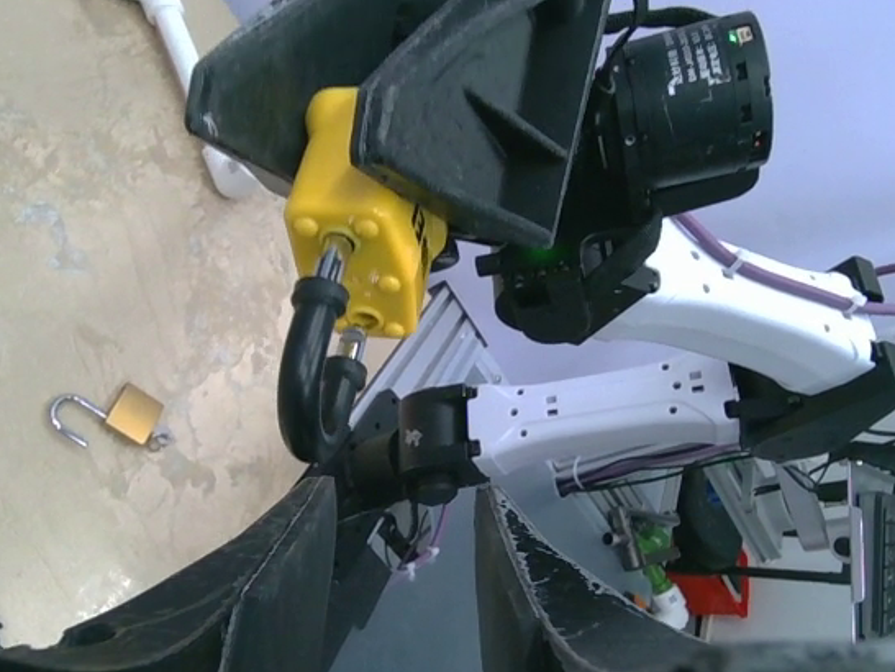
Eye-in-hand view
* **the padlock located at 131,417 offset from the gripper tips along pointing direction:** 23cm
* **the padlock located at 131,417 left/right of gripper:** Left
